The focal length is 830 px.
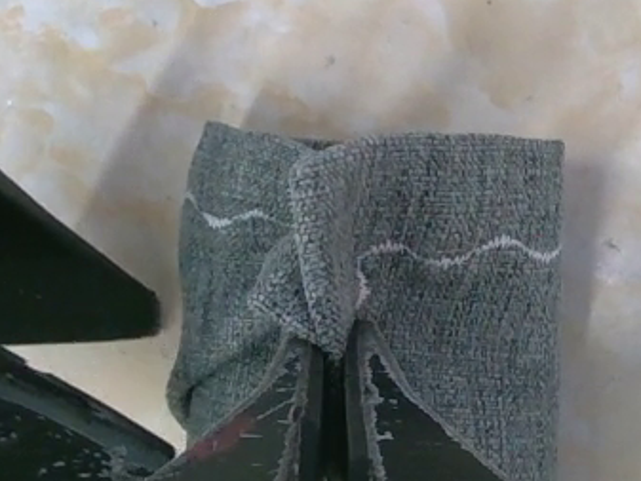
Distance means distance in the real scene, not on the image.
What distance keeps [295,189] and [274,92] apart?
0.069 meters

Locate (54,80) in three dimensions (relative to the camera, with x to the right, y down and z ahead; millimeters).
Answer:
(-79, -48, 248)

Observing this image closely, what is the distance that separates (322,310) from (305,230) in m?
0.016

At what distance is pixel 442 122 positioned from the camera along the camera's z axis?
19.3 centimetres

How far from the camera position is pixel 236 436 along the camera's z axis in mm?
94

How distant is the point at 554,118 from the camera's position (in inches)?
7.13

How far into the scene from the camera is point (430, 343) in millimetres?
171

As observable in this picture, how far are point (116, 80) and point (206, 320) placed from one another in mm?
89

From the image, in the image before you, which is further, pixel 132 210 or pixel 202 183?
pixel 132 210

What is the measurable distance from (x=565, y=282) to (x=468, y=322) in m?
0.025

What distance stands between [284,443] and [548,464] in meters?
0.101

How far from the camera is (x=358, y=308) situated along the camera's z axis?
6.19 inches

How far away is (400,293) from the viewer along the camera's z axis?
0.169 meters

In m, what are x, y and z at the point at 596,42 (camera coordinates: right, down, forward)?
(0.061, -0.044, 0.178)

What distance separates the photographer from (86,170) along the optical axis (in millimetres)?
241

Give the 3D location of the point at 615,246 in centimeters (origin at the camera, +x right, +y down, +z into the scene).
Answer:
(6.3, 0.1, 17.4)

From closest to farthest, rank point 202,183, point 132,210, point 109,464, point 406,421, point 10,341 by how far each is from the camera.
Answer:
point 406,421, point 109,464, point 202,183, point 10,341, point 132,210

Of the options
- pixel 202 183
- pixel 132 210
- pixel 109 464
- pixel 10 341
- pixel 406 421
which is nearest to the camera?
pixel 406 421

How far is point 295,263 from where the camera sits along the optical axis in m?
0.150

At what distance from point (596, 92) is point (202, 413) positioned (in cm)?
11.3

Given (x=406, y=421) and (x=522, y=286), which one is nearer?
(x=406, y=421)

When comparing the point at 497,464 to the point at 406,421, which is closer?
the point at 406,421

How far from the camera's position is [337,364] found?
123 mm
